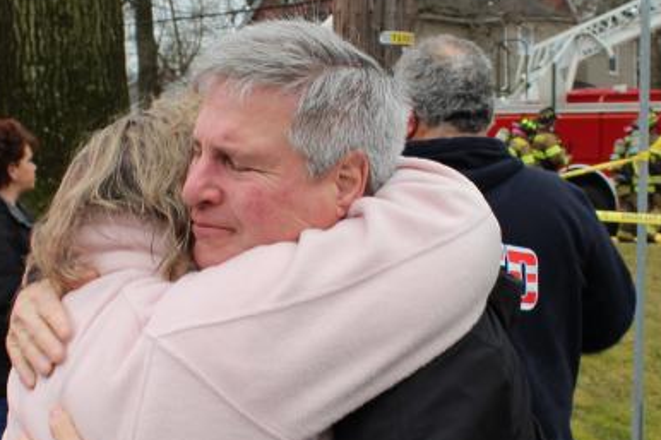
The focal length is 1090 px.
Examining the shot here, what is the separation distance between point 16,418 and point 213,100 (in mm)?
508

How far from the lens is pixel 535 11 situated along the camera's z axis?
4957 cm

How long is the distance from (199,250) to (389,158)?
0.30 metres

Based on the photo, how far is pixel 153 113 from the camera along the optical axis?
1616 millimetres

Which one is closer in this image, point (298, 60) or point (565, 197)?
point (298, 60)

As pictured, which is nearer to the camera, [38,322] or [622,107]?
[38,322]

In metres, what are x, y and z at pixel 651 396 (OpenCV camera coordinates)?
(1.95, 1.08, 6.65)

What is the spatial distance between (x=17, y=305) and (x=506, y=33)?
47776 mm

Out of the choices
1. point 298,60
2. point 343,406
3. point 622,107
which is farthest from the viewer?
point 622,107

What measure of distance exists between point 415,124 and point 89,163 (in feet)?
4.91

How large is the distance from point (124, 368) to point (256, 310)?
0.59ft

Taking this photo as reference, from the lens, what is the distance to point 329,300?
124cm

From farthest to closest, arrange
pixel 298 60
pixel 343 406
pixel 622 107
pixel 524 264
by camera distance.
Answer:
pixel 622 107 → pixel 524 264 → pixel 298 60 → pixel 343 406

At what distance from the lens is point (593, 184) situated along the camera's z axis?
59.1 ft

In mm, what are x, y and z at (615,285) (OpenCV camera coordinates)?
(748, 172, 2874)

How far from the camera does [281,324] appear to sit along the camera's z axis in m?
1.22

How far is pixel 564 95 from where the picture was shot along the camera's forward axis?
19683 millimetres

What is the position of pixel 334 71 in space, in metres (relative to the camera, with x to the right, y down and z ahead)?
(0.01, -0.20, 1.49)

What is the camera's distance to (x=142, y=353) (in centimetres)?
125

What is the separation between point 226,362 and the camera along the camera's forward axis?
121 centimetres

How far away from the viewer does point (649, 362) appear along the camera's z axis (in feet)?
24.3

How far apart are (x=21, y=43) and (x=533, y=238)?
6344 mm

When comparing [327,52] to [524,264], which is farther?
[524,264]
